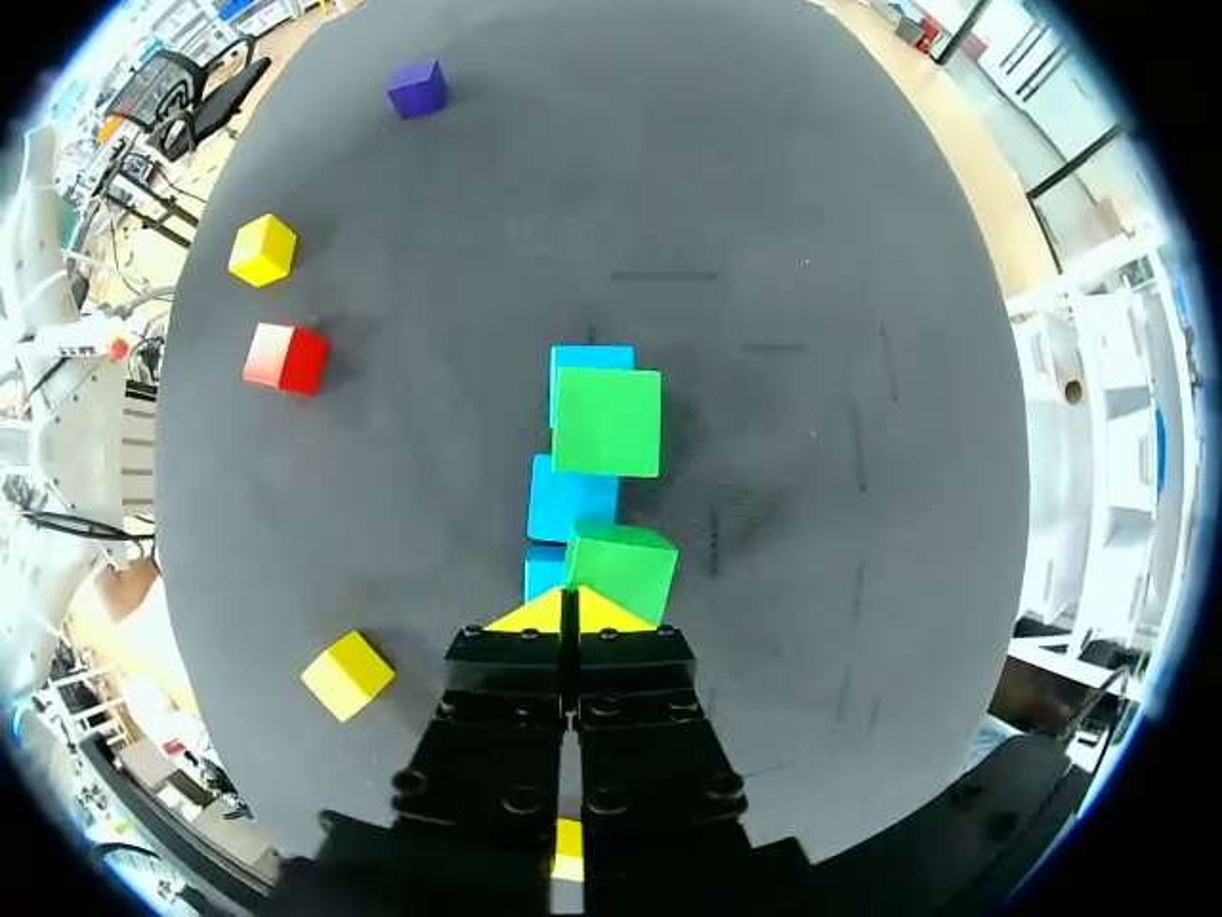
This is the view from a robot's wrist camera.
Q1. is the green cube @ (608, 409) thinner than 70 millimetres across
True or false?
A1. True

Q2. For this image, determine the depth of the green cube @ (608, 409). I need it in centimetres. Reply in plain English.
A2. From the lens, the green cube @ (608, 409) is about 11.0 centimetres away.

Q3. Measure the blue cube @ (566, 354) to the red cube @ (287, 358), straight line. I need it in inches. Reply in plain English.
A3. The blue cube @ (566, 354) and the red cube @ (287, 358) are 5.1 inches apart.

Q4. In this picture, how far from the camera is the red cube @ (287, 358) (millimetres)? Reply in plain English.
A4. The red cube @ (287, 358) sits 144 millimetres from the camera.

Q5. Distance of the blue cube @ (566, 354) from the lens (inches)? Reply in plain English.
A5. The distance from the camera to the blue cube @ (566, 354) is 5.5 inches.

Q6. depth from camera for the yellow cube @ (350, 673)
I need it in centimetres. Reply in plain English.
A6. The yellow cube @ (350, 673) appears at a camera distance of 13.5 centimetres.

